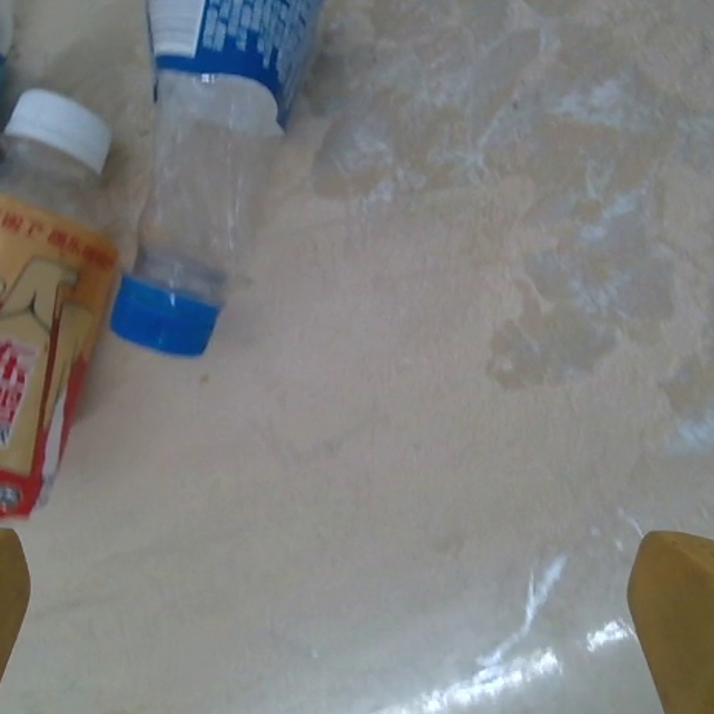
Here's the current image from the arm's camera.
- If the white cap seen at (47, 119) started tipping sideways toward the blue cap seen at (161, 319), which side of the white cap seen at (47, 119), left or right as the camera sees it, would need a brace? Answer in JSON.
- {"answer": "right"}
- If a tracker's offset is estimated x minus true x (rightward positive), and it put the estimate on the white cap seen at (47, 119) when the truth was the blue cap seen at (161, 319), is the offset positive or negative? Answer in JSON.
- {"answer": "negative"}
